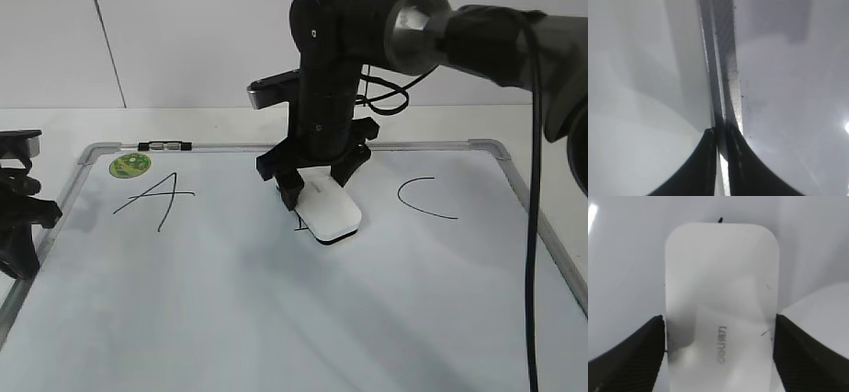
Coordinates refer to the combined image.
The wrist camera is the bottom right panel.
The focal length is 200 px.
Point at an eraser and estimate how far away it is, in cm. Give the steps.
Pixel: (721, 302)
Edges: (666, 307), (776, 307)
Size in pixels = 776 - 666 = 110 px
Physical size ≈ 6.0 cm
Distance = focal length * physical size / size in pixels = 200 * 6.0 / 110 = 10.9 cm
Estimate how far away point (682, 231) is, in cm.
10.3
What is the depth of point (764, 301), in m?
0.109
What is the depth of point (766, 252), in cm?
10.5
